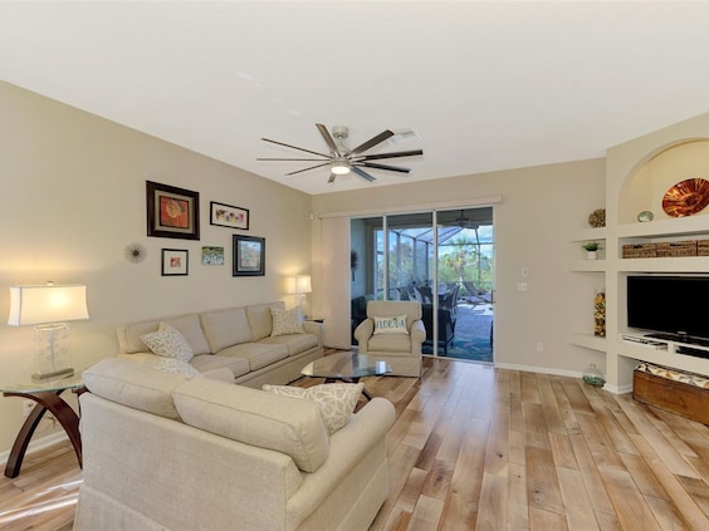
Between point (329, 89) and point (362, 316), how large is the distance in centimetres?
395

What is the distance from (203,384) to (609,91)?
3361mm

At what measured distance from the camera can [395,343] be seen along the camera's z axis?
424 centimetres

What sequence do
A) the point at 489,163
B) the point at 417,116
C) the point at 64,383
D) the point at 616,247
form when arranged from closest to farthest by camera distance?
the point at 64,383 < the point at 417,116 < the point at 616,247 < the point at 489,163

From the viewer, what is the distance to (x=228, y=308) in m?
4.35

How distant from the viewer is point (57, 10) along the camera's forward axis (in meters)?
1.80

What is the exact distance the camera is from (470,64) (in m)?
2.18

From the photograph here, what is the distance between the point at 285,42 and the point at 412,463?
287cm

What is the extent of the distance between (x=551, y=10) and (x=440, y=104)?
3.47 ft

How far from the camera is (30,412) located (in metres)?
2.61

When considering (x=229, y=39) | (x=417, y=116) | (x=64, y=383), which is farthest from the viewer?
(x=417, y=116)

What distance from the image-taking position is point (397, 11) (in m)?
1.75

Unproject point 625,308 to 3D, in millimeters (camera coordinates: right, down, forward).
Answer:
(2992, 472, 3603)

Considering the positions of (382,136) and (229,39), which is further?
(382,136)

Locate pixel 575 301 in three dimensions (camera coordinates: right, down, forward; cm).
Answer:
(279, 46, 414)

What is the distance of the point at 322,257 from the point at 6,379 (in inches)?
157

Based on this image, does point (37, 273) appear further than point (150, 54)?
Yes

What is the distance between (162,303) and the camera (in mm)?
3587

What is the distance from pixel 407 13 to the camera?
175cm

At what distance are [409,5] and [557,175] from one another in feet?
11.4

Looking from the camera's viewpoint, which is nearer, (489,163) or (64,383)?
(64,383)

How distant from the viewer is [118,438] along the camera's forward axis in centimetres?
163

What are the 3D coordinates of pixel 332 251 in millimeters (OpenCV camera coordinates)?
(-367, -235, 5739)
